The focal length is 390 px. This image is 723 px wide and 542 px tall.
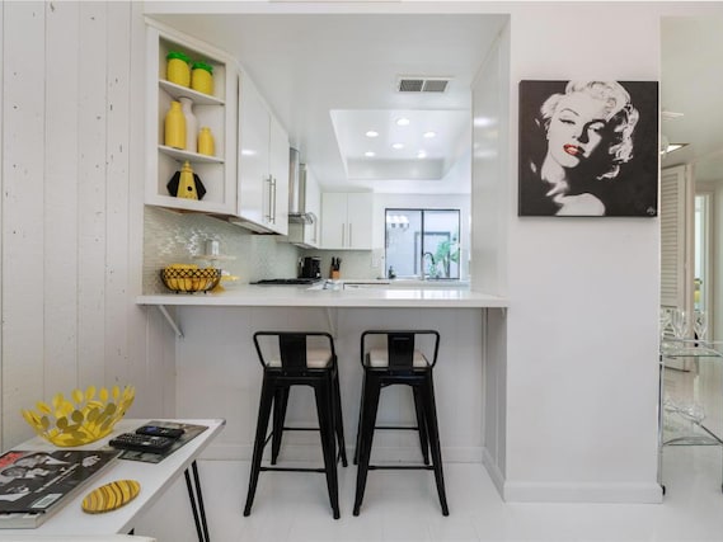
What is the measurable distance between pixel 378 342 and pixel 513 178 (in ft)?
3.60

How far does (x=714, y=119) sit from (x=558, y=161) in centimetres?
252

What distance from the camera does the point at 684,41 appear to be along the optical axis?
200 centimetres

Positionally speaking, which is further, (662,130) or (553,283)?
(662,130)

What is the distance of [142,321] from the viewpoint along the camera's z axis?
1839 mm

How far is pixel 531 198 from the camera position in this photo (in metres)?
1.75

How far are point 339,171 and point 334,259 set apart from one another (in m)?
1.69

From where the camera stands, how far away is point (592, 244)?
1.78m

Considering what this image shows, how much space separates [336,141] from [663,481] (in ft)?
10.8

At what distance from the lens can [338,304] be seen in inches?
66.4

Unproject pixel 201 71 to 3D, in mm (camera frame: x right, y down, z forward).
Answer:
(-842, -1052, 2049)

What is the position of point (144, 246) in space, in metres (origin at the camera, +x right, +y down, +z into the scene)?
(-1.03, -0.11, 1.85)

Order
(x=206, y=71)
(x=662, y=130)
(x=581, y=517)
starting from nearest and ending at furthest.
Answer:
(x=581, y=517) → (x=206, y=71) → (x=662, y=130)

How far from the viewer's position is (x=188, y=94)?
6.64 ft

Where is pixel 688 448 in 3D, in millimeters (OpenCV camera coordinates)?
(1995, 1086, 2319)

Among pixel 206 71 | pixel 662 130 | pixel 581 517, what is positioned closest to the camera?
pixel 581 517

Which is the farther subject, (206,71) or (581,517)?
(206,71)

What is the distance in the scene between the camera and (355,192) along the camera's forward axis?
18.6ft

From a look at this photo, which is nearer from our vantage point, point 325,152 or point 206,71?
point 206,71

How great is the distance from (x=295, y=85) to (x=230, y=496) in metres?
2.33

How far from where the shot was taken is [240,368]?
2.14 m

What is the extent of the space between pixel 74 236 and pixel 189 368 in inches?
39.1

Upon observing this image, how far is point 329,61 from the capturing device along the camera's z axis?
7.01 ft
